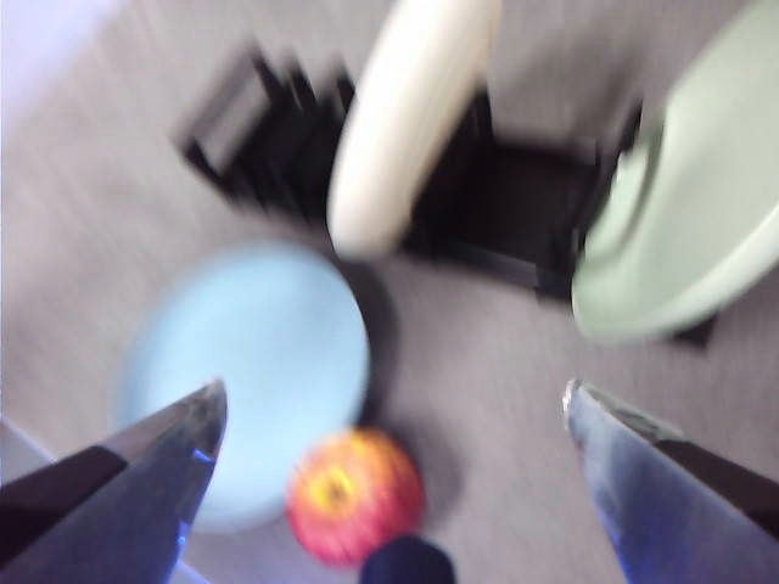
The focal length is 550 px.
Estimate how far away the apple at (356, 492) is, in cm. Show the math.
True size ≈ 7.1 cm
Edge pixels: (293, 533), (410, 458)
Size in the image = √((410 - 293)² + (533 - 458)²) = 139 px
Distance = focal length · true size / size in the image = 550 · 7.1 / 139 = 28.1 cm
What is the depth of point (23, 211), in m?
0.600
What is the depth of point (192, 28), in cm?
65.6
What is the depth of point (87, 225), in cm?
55.3
